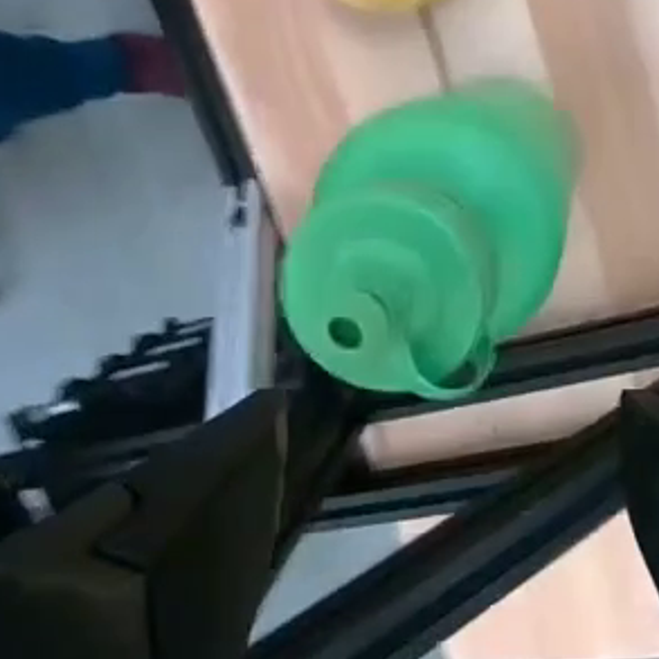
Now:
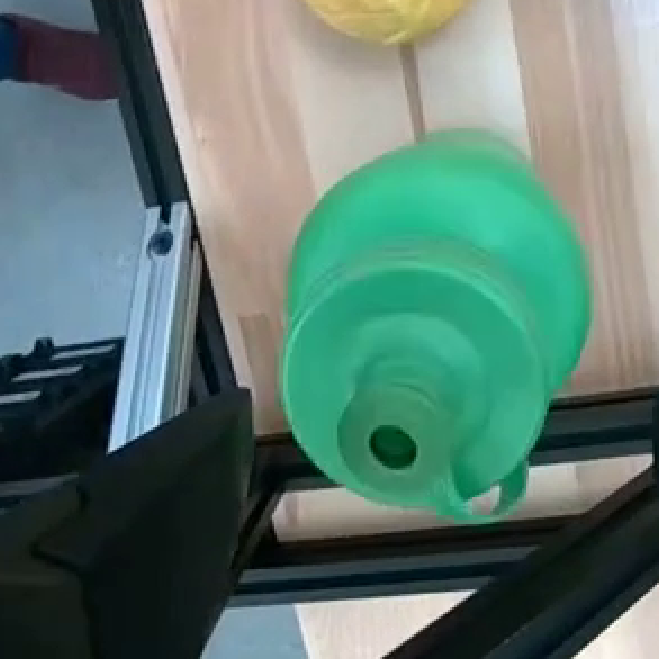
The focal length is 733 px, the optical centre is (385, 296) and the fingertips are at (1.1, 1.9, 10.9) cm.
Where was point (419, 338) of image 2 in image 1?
[378, 257]
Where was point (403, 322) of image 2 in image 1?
[366, 246]
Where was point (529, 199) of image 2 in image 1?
[501, 136]
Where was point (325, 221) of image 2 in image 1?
[332, 180]
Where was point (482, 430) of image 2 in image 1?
[438, 326]
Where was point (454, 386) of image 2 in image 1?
[406, 291]
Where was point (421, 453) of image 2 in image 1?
[367, 336]
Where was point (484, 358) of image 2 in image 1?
[429, 267]
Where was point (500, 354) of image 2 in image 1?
[442, 262]
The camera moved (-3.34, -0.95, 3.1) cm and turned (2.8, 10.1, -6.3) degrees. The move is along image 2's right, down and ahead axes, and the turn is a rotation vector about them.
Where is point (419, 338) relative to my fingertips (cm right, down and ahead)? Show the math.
Same point in image 1: (378, 257)
Lens distortion: small
Corrected for the turn = (378, 257) rotated by (-2.8, -10.1, 6.3) degrees = (250, 285)
Parallax in x = 250 − 419 = -169 px
Pixels from centre = 250 − 385 = -135 px
Depth = (focal length × move right − pixels from centre × move ahead) ÷ parallax = (733 × (-3.34) − (-135) × 3.1) ÷ (-169) = (-2448.22 − (-418.5)) ÷ (-169) = -2029.72 ÷ (-169) = 12.0 cm
Right of the camera = (x − centre x) × depth ÷ focal length = (419 − 385) × 12.0 ÷ 733 = 0.6 cm
Down from the camera = (y − centre y) × depth ÷ focal length = (338 − 296) × 12.0 ÷ 733 = 0.7 cm
From the fingertips = (right, down, depth) − fingertips = (0.6, 0.7, 12.0) − (1.1, 1.9, 10.9) = (-0.5, -1.2, 1.1) cm
Would closing now pinch that exact spot? maybe
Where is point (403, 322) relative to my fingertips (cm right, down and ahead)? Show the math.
Same point in image 1: (366, 246)
Lens distortion: small
Corrected for the turn = (366, 246) rotated by (-2.8, -10.1, 6.3) degrees = (239, 272)
Parallax in x = 239 − 403 = -164 px
Pixels from centre = 239 − 385 = -146 px
Depth = (focal length × move right − pixels from centre × move ahead) ÷ parallax = (733 × (-3.34) − (-146) × 3.1) ÷ (-164) = (-2448.22 − (-452.6)) ÷ (-164) = -1995.62 ÷ (-164) = 12.2 cm
Right of the camera = (x − centre x) × depth ÷ focal length = (403 − 385) × 12.2 ÷ 733 = 0.3 cm
Down from the camera = (y − centre y) × depth ÷ focal length = (322 − 296) × 12.2 ÷ 733 = 0.4 cm
From the fingertips = (right, down, depth) − fingertips = (0.3, 0.4, 12.2) − (1.1, 1.9, 10.9) = (-0.8, -1.5, 1.3) cm
Would closing now pinch that exact spot? no
